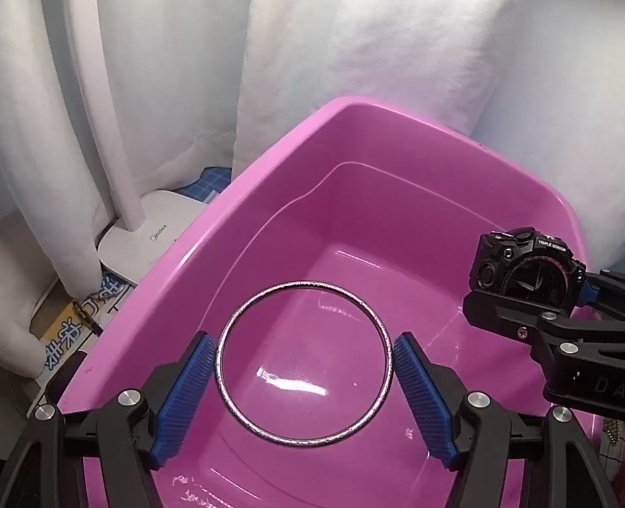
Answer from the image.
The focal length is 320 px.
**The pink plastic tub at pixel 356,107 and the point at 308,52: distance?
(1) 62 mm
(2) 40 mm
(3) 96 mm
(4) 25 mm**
3

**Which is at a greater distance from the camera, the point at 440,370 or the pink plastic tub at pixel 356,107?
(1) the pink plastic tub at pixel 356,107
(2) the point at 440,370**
1

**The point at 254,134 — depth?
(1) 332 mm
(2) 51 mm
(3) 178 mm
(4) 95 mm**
1

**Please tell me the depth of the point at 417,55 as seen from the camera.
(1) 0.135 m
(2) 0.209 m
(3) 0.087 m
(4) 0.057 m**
2

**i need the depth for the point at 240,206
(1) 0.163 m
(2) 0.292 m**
1

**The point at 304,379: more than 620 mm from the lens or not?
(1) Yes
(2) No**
2

